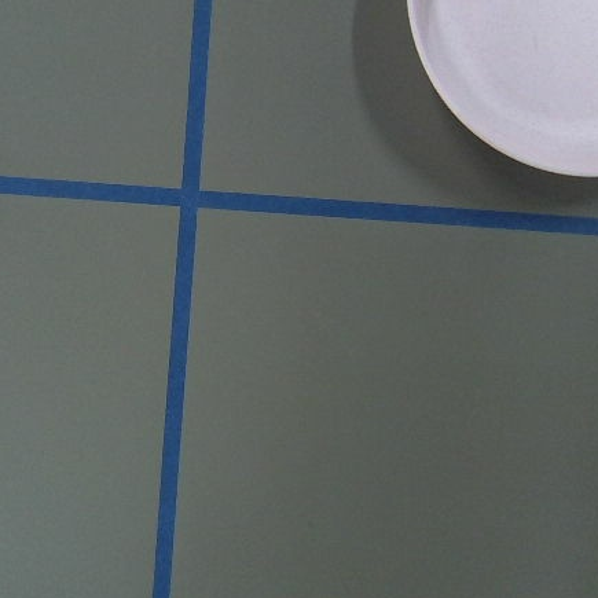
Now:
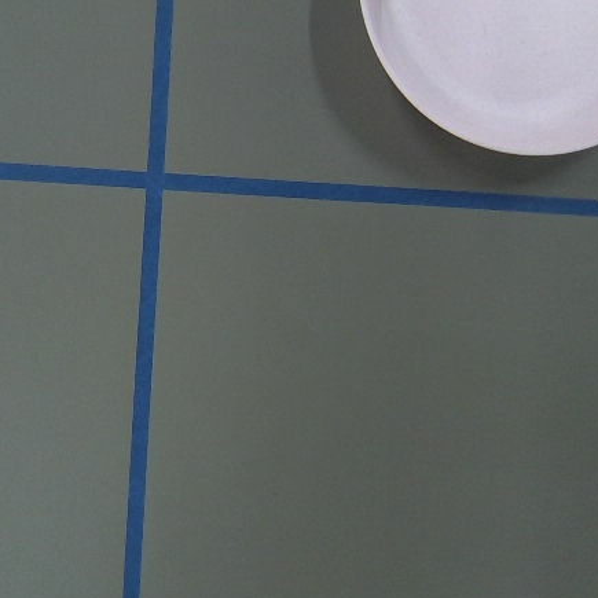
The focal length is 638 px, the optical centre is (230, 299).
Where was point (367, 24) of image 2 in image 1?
[415, 38]
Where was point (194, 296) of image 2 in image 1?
[228, 318]
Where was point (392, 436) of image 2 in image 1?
[432, 465]
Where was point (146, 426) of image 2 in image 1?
[177, 452]
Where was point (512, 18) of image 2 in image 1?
[564, 31]
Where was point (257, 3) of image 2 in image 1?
[298, 14]
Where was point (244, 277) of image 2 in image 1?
[280, 298]
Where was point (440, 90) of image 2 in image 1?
[489, 106]
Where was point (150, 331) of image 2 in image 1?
[183, 354]
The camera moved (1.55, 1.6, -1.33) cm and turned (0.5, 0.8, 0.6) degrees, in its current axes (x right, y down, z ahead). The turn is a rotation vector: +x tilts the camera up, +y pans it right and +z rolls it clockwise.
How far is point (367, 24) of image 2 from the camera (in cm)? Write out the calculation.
In image 1: (415, 38)
Lens distortion: small
With the camera's turn undone = (415, 38) rotated by (-0.5, -0.8, -0.6) degrees = (402, 44)
Parallax in x = 402 - 367 = 35 px
Pixels from centre = 402 - 230 = 172 px
Depth = (focal length * move right - pixels from centre * move ahead) / parallax = (638 * 1.55 - 172 * (-1.33)) / 35 = (988.9 - (-228.76)) / 35 = 1217.66 / 35 = 34.8 cm
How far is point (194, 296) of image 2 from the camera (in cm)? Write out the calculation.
In image 1: (228, 318)
Lens distortion: small
With the camera's turn undone = (228, 318) rotated by (-0.5, -0.8, -0.6) degrees = (219, 324)
Parallax in y = 324 - 296 = 28 px
Pixels from centre = 324 - 299 = 25 px
Depth = (focal length * move down - pixels from centre * move ahead) / parallax = (638 * 1.6 - 25 * (-1.33)) / 28 = (1020.8 - (-33.25)) / 28 = 1054.05 / 28 = 37.6 cm
